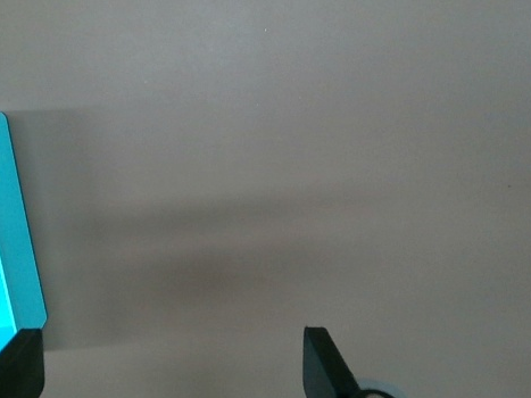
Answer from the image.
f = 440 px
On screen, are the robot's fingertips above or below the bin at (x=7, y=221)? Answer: Below
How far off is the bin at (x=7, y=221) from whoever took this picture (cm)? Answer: Roughly 53.6 cm
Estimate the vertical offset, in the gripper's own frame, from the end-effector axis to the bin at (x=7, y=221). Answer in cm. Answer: 3.4 cm down
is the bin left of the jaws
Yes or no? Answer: Yes
